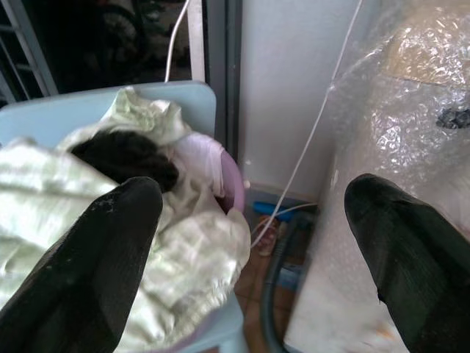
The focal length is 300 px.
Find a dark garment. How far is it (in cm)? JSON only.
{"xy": [123, 154], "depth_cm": 42.0}
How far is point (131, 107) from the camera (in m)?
0.491
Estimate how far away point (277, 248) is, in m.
0.968
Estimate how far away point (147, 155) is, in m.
0.437
